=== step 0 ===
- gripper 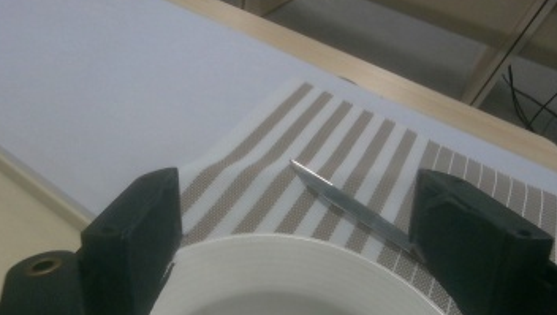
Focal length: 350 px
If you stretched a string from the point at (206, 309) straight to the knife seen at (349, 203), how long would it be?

13.8 cm

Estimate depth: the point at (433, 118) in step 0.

40.3 cm

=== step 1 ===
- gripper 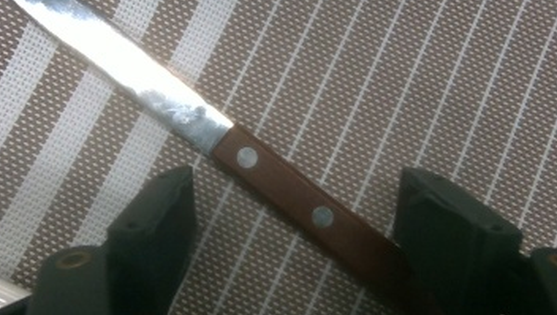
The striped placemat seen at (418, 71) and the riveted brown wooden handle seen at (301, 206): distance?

6.5 cm

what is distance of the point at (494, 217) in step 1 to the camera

7.0 cm

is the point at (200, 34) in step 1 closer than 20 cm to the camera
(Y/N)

Y

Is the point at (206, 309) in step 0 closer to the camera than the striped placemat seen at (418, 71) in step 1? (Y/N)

N

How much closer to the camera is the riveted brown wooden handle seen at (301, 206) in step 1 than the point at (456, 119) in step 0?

30.0 cm

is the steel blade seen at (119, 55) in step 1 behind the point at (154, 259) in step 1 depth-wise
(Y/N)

Y

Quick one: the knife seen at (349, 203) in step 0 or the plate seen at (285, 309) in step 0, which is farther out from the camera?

The knife

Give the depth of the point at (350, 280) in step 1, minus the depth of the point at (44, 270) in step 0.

5.1 cm

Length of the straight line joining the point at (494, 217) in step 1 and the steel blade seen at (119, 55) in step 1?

11.6 cm

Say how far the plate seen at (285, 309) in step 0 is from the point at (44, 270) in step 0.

14.3 cm

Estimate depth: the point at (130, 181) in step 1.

11.0 cm

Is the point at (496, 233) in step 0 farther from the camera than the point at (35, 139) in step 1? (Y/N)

N

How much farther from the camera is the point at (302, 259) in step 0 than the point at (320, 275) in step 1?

7.8 cm

